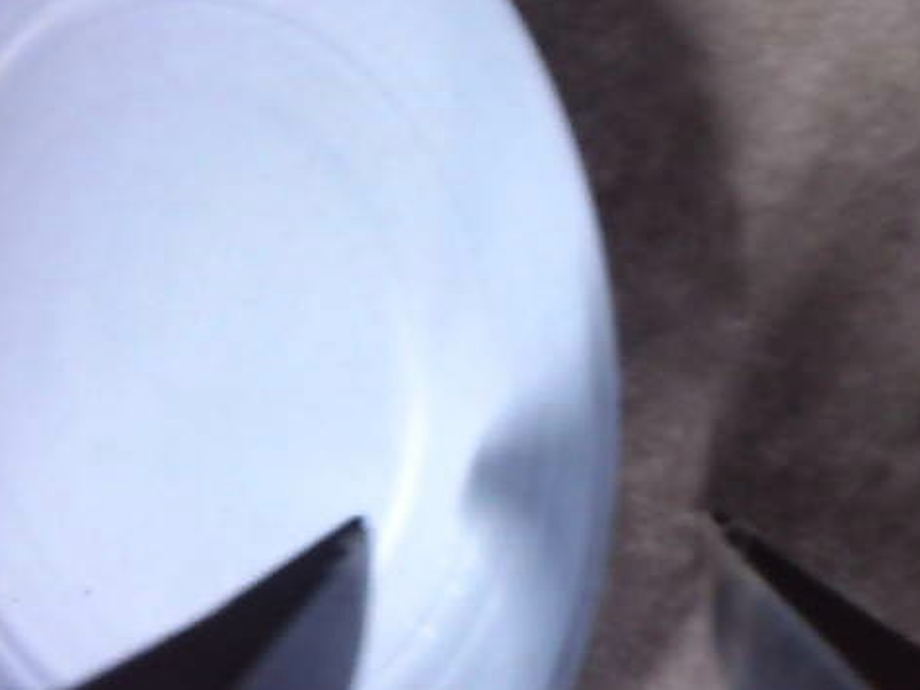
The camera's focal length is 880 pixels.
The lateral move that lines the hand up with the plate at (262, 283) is 5.3 centimetres to the left.
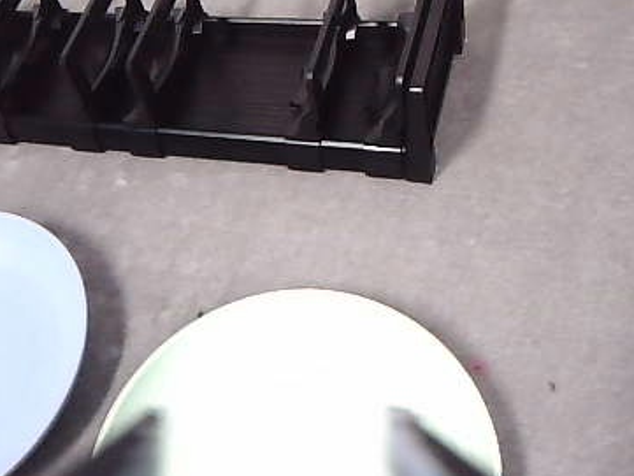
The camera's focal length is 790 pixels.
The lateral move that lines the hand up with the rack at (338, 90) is 3.4 centimetres to the right.
